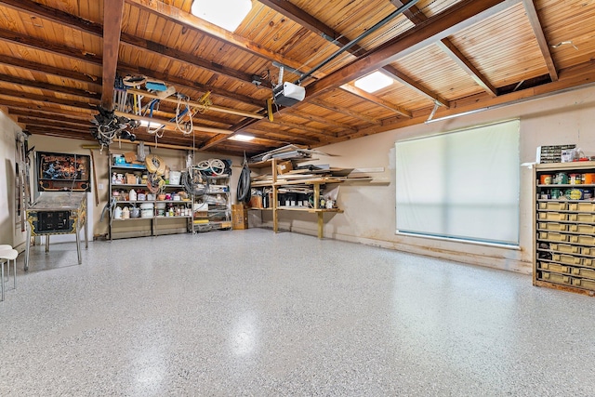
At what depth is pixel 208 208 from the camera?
300 inches

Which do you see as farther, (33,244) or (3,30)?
(33,244)

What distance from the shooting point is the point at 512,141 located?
3.43 meters

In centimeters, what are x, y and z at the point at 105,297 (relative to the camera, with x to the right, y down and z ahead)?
(-196, 101, 251)

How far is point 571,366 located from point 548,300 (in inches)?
49.0

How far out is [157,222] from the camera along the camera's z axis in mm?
7008

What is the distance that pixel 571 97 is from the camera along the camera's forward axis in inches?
119

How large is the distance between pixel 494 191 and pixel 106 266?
5.85 m

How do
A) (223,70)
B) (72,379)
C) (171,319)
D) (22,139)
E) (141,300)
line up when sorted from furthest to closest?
(22,139), (223,70), (141,300), (171,319), (72,379)

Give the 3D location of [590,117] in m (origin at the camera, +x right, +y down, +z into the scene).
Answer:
(3.46, -0.95, 2.89)

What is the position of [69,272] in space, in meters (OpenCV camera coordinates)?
(-3.12, 1.02, 3.35)

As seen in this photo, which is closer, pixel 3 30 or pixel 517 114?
pixel 3 30

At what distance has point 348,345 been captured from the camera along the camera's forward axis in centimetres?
167

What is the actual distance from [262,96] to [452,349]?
3.77 m

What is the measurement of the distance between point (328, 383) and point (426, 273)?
248 centimetres

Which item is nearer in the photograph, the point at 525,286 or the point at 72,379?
the point at 72,379

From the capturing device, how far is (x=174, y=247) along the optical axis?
16.7 feet

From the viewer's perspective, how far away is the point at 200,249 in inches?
191

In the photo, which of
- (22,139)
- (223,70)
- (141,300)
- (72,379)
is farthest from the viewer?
(22,139)

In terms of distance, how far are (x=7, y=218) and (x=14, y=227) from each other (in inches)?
17.5

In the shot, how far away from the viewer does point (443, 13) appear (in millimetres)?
1994

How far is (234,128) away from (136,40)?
9.49 ft

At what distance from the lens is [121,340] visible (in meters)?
1.73
